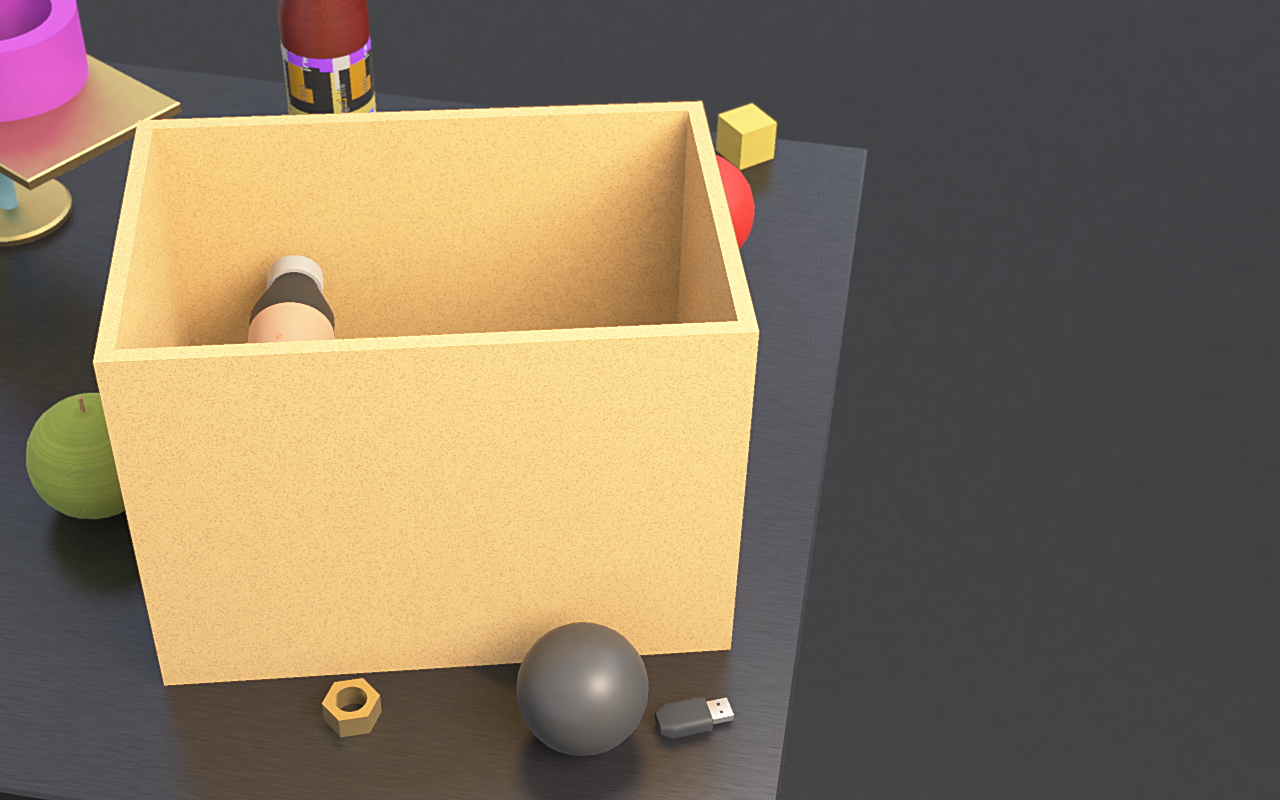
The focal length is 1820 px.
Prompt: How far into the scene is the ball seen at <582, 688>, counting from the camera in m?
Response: Approx. 0.885 metres

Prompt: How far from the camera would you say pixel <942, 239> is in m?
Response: Approx. 2.672 metres

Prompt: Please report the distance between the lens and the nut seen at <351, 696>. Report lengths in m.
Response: Approx. 0.945 metres

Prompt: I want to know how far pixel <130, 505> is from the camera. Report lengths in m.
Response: Approx. 0.869 metres

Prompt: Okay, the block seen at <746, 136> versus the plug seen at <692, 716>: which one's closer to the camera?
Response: The plug

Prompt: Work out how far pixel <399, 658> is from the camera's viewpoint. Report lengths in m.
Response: Approx. 0.960 metres

